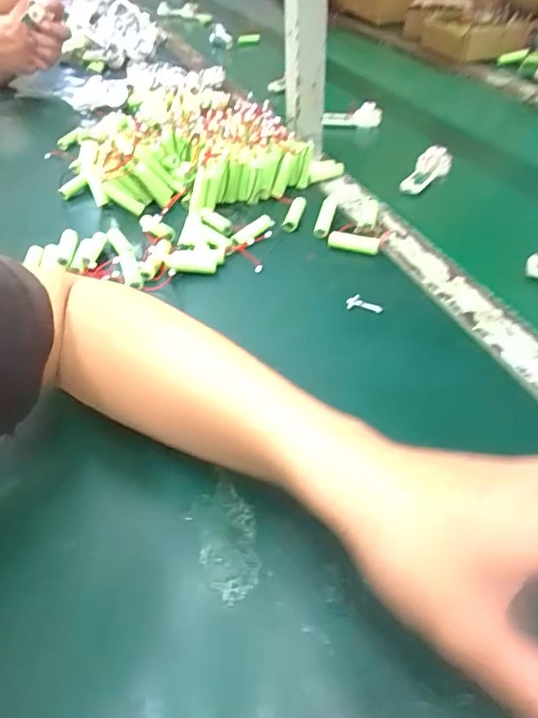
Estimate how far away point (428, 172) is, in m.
0.619
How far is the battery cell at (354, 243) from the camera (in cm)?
50.8
